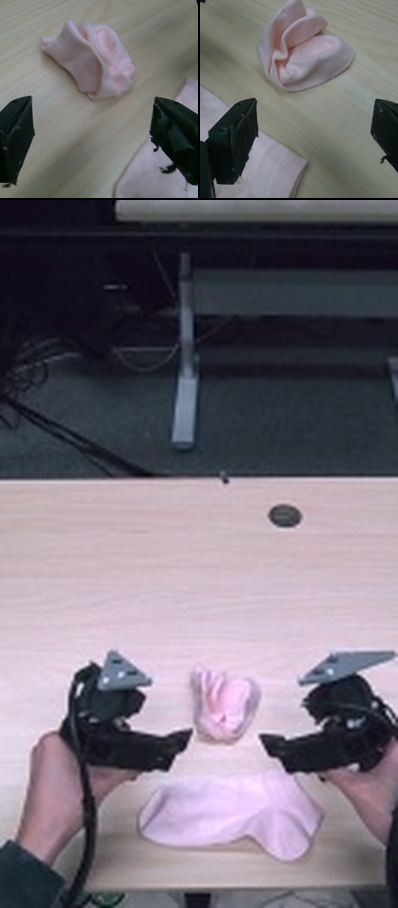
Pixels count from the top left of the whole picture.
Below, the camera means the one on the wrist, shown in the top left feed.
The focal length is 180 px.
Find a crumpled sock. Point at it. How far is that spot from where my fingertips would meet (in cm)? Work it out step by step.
Where the fingertips would meet: pixel (92, 110), depth ≈ 11.4 cm
Crumpled sock: pixel (96, 58), depth ≈ 14.2 cm
Ahead = object depth − fingertip depth = 14.2 − 11.4 = 2.8 cm
Right of the fingertips ≈ 0.6 cm
Down from the fingertips ≈ -4.0 cm
Distance = √(ahead² + right² + down²) = √(2.8² + 0.6² + (-4.0)²) = 4.9 cm
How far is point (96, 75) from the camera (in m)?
0.153
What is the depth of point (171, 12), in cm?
25.0
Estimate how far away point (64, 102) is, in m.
0.166
